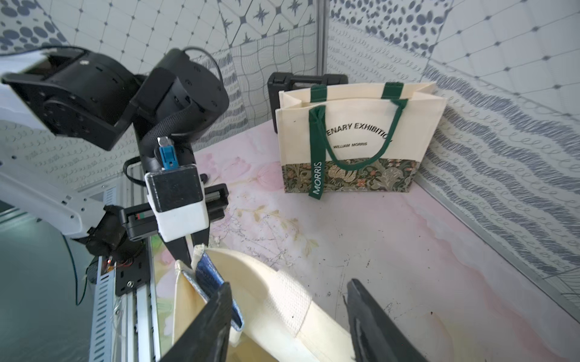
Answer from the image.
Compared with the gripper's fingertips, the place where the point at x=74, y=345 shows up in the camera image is lower.
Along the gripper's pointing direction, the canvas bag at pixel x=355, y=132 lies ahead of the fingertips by 40.0 centimeters.
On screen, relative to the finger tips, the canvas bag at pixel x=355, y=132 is higher.
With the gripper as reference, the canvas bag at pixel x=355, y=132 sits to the right.
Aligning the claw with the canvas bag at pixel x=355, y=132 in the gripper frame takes 15.3 centimeters to the right and 3.5 centimeters down.
